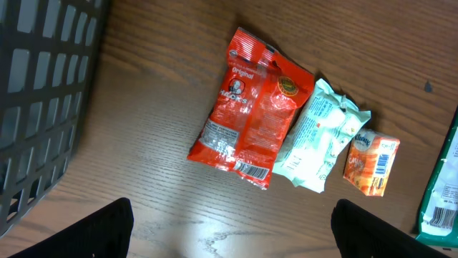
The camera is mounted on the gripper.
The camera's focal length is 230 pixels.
the small orange box located at <374, 147> max extent (cm): 7
